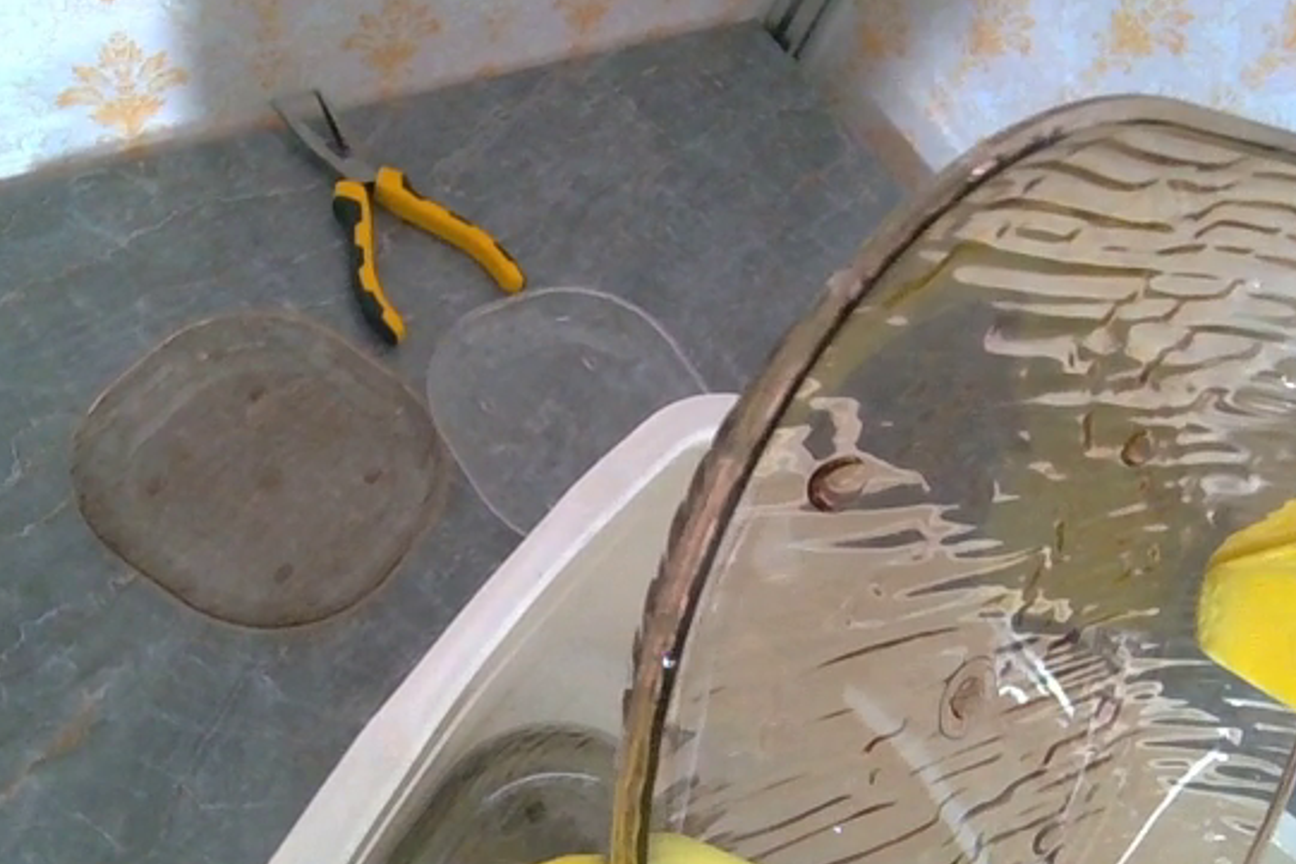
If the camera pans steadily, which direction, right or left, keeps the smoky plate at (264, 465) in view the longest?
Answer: Left
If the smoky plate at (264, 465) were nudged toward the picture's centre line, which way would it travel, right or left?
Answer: Right
